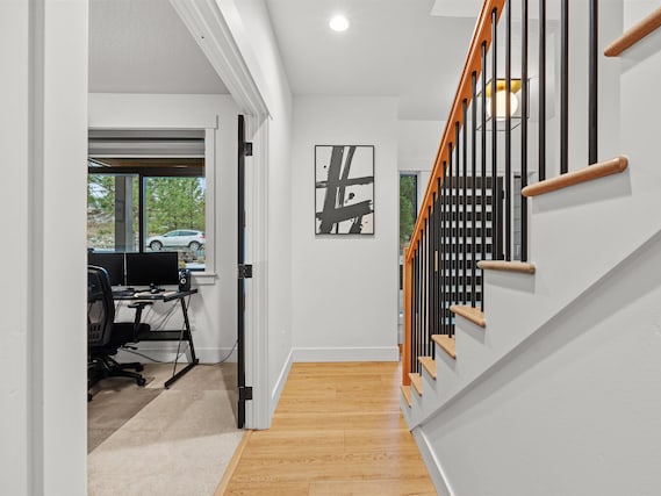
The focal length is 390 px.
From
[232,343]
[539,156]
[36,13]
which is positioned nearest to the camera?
[36,13]

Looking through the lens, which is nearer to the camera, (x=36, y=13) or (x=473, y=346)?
(x=36, y=13)

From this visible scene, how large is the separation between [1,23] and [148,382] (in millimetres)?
3238

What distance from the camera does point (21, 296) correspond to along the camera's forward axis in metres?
0.58

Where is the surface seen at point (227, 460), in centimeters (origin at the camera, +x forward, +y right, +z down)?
(203, -54, 111)

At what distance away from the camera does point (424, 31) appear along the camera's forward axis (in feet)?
8.88

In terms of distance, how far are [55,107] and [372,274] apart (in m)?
3.29

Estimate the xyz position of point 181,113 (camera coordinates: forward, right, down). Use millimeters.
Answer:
(3734, -1416, -1287)

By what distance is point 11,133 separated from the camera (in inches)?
21.8

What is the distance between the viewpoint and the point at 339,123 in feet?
12.3

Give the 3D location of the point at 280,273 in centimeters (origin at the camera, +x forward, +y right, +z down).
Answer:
(299, -38, 20)

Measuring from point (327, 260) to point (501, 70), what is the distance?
2.26 metres

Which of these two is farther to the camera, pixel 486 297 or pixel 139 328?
pixel 139 328

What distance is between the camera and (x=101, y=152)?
13.8 ft

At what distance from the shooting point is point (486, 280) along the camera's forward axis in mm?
1242

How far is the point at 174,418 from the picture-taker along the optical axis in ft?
8.30

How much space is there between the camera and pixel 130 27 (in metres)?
2.66

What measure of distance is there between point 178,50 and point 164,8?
0.52m

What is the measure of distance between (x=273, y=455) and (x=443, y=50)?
3.02 metres

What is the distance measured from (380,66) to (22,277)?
316 centimetres

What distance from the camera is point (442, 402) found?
1.65 m

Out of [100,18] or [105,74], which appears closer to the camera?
[100,18]

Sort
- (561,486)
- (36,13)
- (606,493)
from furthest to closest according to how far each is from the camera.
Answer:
(561,486), (606,493), (36,13)
